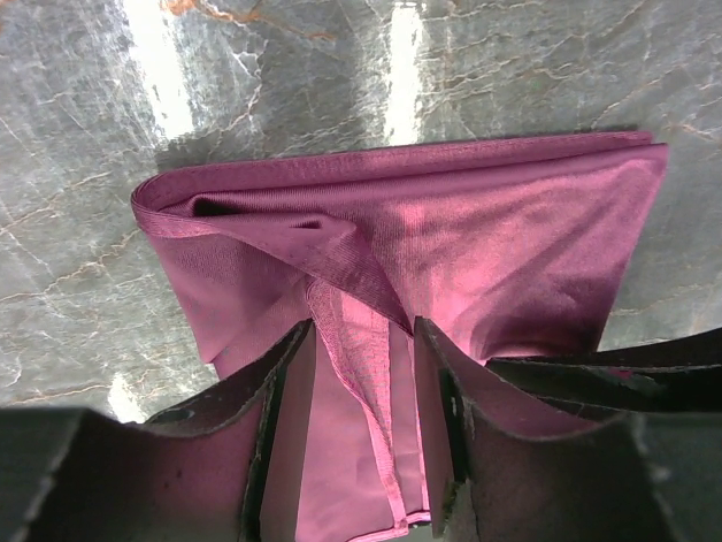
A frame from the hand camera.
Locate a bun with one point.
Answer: not found
Need the closer of the point at <315, 190> and the point at <175, 351> to the camera.
Answer: the point at <315, 190>
How far does the camera sit from the point at <379, 405>? In cm, please.
Answer: 20.9 centimeters
Where in the image can you see a napkin?
Answer: <454, 238>
